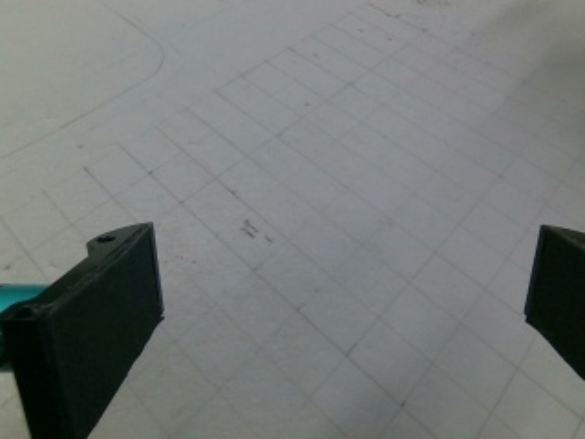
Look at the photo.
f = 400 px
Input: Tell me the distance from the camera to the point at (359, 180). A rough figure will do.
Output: Approx. 0.19 metres
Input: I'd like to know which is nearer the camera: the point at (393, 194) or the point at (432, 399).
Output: The point at (432, 399)
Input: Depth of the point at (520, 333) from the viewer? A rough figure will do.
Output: Approx. 0.15 metres
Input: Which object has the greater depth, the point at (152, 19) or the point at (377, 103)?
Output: The point at (152, 19)
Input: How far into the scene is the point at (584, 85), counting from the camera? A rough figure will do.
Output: Approx. 0.24 metres
